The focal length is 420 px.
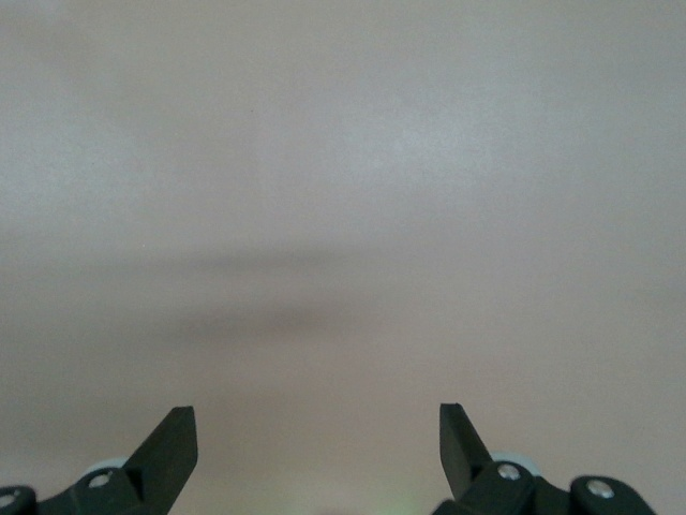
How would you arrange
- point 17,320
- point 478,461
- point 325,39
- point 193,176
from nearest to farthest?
point 478,461 < point 325,39 < point 193,176 < point 17,320

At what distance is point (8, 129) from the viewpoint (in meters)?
0.60

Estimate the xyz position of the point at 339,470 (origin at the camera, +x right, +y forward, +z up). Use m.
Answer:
(-0.011, 0.675, -0.345)

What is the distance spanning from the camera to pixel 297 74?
0.57 meters

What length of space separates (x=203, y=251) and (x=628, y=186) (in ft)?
2.05

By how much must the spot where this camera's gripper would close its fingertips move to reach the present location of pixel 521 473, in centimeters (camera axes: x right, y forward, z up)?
(5.5, -6.1, 0.6)

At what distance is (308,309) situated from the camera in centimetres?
63.3

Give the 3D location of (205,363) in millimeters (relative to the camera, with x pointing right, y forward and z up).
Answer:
(-220, 648, -163)

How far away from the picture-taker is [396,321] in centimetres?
63.2

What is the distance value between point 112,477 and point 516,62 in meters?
0.64

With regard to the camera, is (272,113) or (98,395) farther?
(98,395)

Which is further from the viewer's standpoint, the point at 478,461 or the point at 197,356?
the point at 197,356

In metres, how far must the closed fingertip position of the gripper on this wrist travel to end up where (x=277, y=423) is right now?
0.55

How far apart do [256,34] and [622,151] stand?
1.761ft

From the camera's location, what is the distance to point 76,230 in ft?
2.04

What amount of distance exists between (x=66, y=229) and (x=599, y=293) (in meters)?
0.81

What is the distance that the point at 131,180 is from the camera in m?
0.61

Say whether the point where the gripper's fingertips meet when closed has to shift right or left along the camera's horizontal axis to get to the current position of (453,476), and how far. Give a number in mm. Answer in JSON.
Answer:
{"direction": "right", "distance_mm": 45}

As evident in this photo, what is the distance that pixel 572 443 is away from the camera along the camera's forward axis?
2.156 feet

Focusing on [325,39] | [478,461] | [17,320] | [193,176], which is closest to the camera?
[478,461]

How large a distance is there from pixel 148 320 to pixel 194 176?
23.5 cm

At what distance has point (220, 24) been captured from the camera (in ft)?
1.86

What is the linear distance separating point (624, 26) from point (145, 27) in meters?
0.65

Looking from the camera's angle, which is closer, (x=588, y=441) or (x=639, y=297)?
(x=639, y=297)

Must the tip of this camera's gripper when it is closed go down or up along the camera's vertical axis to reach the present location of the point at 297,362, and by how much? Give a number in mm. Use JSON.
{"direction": "down", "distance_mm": 100}

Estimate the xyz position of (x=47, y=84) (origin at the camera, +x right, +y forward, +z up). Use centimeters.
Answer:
(-42.4, 58.5, 24.9)

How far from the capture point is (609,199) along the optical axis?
0.59m
